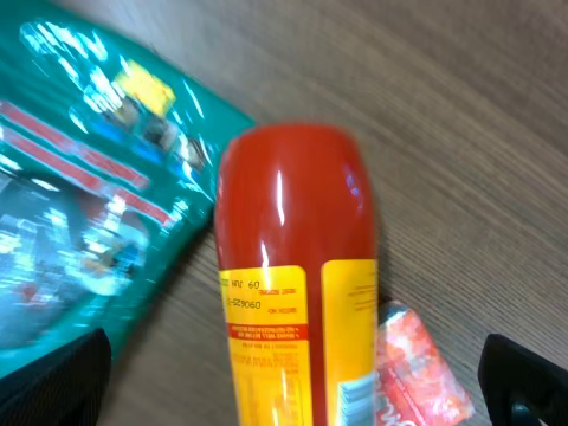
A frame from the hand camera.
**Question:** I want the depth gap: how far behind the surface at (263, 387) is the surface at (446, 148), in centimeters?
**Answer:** ~6.8 cm

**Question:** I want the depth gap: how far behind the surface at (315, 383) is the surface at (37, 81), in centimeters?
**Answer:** ~4.6 cm

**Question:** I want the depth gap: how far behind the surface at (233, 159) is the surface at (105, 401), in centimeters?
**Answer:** ~3.3 cm

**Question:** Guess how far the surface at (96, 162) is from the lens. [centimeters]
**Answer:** ~16.5 cm

